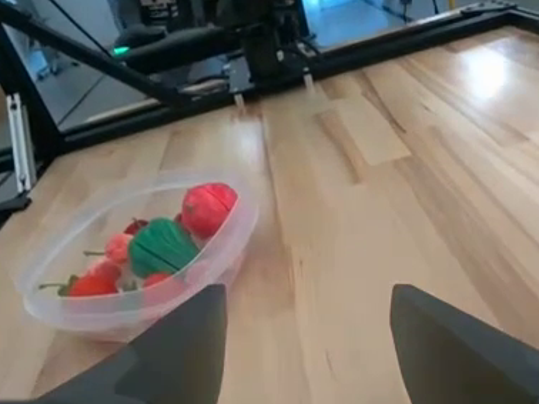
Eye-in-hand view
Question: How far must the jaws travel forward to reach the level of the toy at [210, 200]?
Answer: 9.5 in.

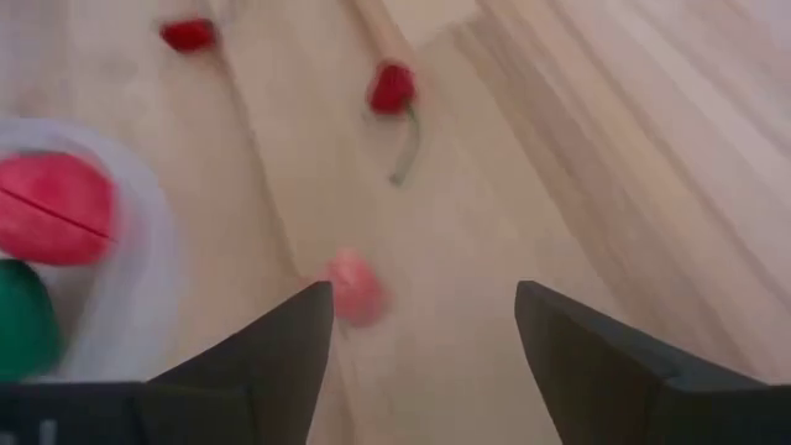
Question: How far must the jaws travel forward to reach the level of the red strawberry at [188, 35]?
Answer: 6.0 in.

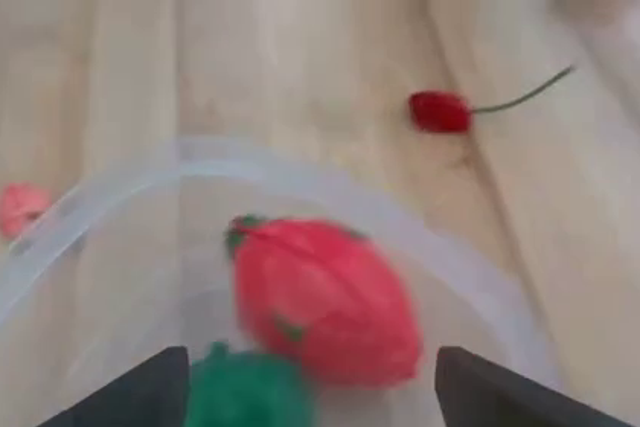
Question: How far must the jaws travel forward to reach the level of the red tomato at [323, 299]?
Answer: 1.4 in.

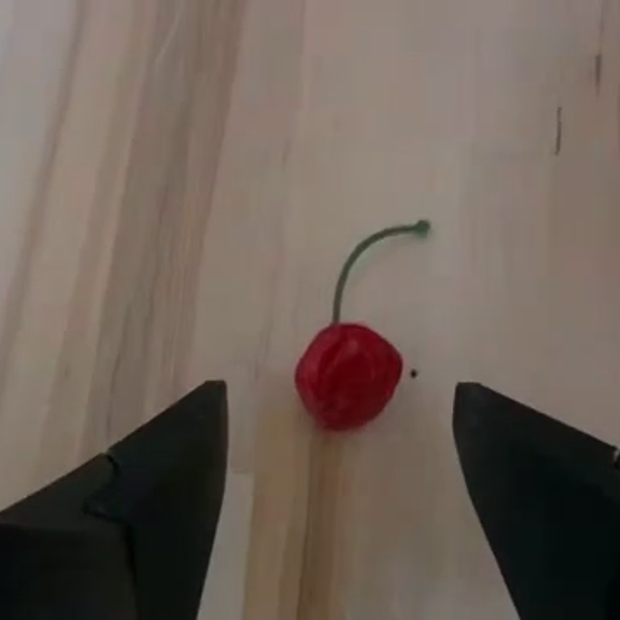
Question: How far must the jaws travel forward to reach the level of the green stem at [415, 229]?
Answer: 2.1 in.

